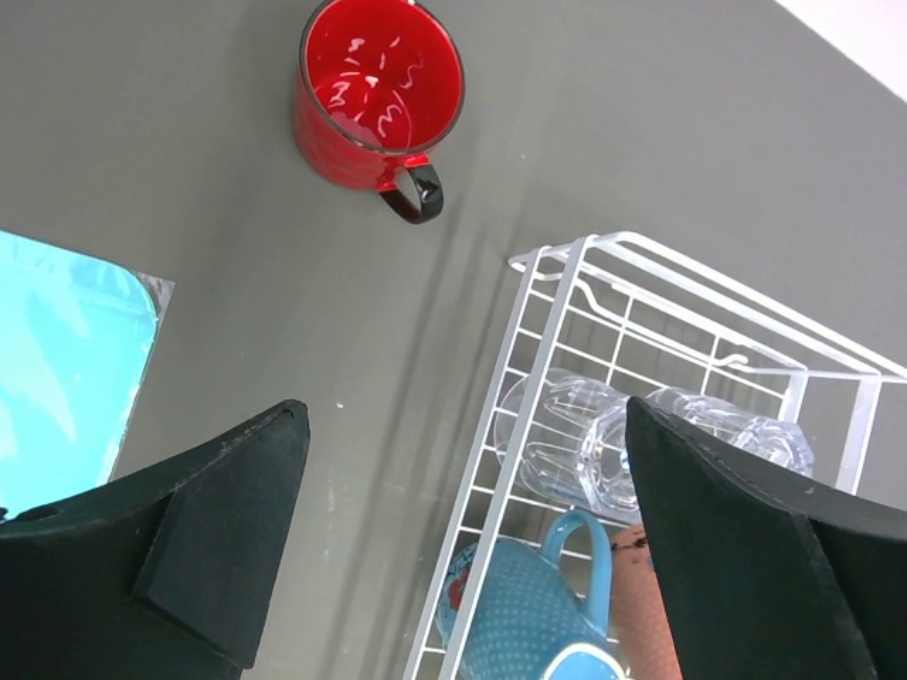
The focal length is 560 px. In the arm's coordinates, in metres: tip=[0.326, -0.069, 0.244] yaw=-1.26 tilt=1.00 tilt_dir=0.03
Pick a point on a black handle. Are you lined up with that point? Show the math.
Black handle: at (423, 176)
Going straight down, the gripper lands at: (329, 395)
Offset right in the image ≈ 0.036 m
Offset up in the image ≈ 0.121 m
Image right, in the arm's axes = (cos(yaw), sin(yaw)) = (cos(-1.26), sin(-1.26)) = (0.306, -0.952)
Image up, in the arm's axes = (-sin(yaw), cos(yaw)) = (0.952, 0.306)
Move = offset right * image right + offset up * image up = 0.036 * (0.306, -0.952) + 0.121 * (0.952, 0.306) = (0.126, 0.003) m
New position = tip + move = (0.326, -0.069) + (0.126, 0.003) = (0.452, -0.066) m
Length of the move = sqrt(0.126^2 + 0.003^2) = 0.126 m
Lined up (within 0.02 m)? 0.126 >= 0.02, so no
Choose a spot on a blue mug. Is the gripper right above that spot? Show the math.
Blue mug: at (533, 631)
Going straight down, the gripper lands at: (329, 395)
Offset right in the image ≈ 0.085 m
Offset up in the image ≈ -0.118 m
Image right, in the arm's axes = (cos(yaw), sin(yaw)) = (cos(-1.26), sin(-1.26)) = (0.306, -0.952)
Image up, in the arm's axes = (-sin(yaw), cos(yaw)) = (0.952, 0.306)
Move = offset right * image right + offset up * image up = 0.085 * (0.306, -0.952) + (-0.118) * (0.952, 0.306) = (-0.086, -0.117) m
New position = tip + move = (0.326, -0.069) + (-0.086, -0.117) = (0.240, -0.186) m
Length of the move = sqrt((-0.086)^2 + (-0.117)^2) = 0.145 m
Lined up (within 0.02 m)? 0.145 >= 0.02, so no
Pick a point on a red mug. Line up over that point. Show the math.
Red mug: at (379, 78)
Going straight down, the gripper lands at: (329, 395)
Offset right in the image ≈ 0.024 m
Offset up in the image ≈ 0.205 m
Image right, in the arm's axes = (cos(yaw), sin(yaw)) = (cos(-1.26), sin(-1.26)) = (0.306, -0.952)
Image up, in the arm's axes = (-sin(yaw), cos(yaw)) = (0.952, 0.306)
Move = offset right * image right + offset up * image up = 0.024 * (0.306, -0.952) + 0.205 * (0.952, 0.306) = (0.203, 0.040) m
New position = tip + move = (0.326, -0.069) + (0.203, 0.040) = (0.529, -0.029) m
Length of the move = sqrt(0.203^2 + 0.040^2) = 0.207 m
Lined up before moving (within 0.02 m)? 0.207 >= 0.02, so no
